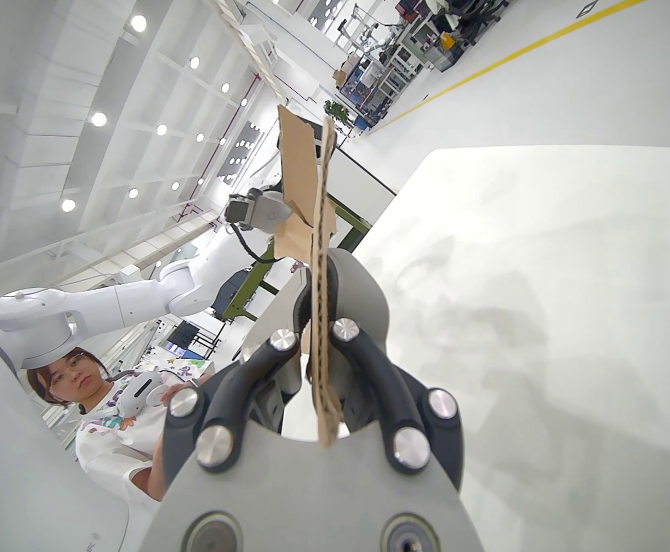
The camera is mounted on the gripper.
Point column 230, row 165 lies at roughly 237.7 inches from the camera.
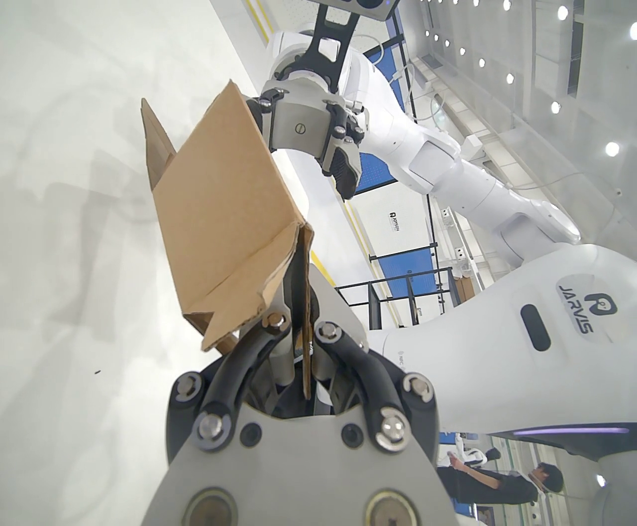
Point column 462, row 60 lies at roughly 188.3 inches from the camera.
